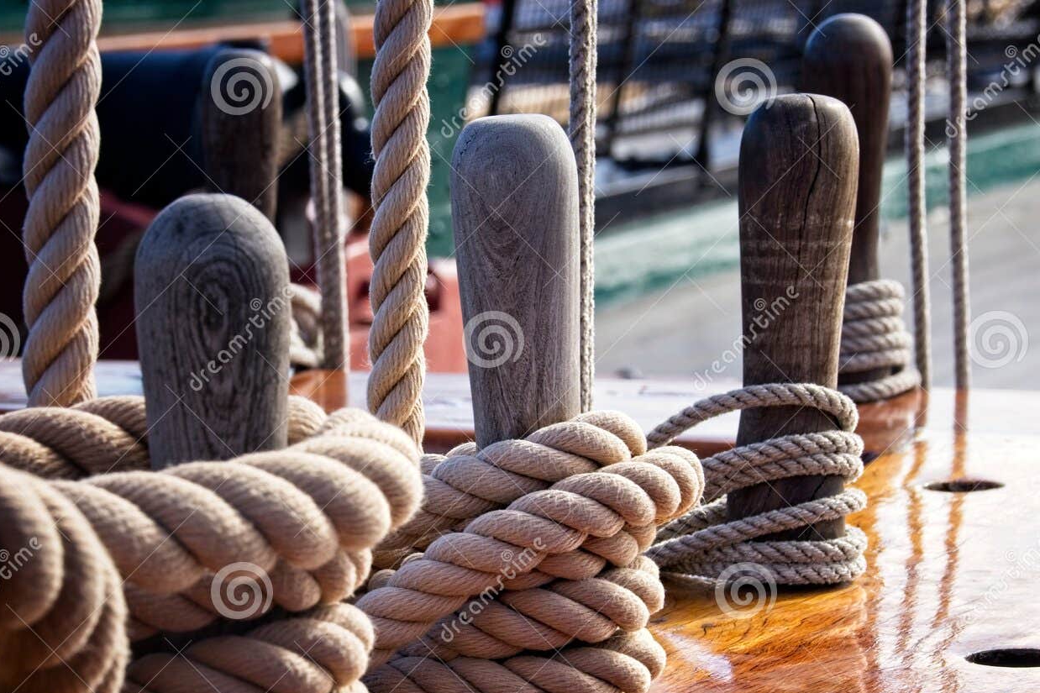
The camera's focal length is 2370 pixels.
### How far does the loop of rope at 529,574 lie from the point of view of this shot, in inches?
32.7 in.

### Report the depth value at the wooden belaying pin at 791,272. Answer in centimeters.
The camera is 94.3 cm from the wooden belaying pin at 791,272.

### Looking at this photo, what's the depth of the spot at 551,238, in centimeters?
That's 82.4 cm.

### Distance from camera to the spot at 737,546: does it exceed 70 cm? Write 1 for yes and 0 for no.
1

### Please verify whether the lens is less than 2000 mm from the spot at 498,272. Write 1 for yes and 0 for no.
1

